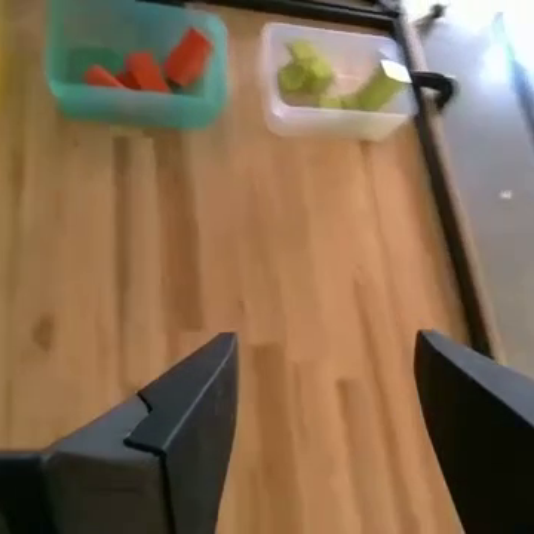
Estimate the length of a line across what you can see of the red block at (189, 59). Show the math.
Actual span ≈ 6.1 cm
Edges: (173, 82), (204, 38)
Span in pixels = sqrt((204 - 173)^2 + (82 - 38)^2) = 54 px
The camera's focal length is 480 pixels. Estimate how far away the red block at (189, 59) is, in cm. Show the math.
Depth = focal length * actual span / span in pixels = 480 * 6.1 / 54 = 54.2 cm
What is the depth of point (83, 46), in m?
0.572
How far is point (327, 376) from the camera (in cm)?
52.4
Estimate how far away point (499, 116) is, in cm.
209.1
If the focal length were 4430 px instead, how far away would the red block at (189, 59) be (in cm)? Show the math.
Depth = focal length * actual span / span in pixels = 4430 * 6.1 / 54 = 500.4 cm
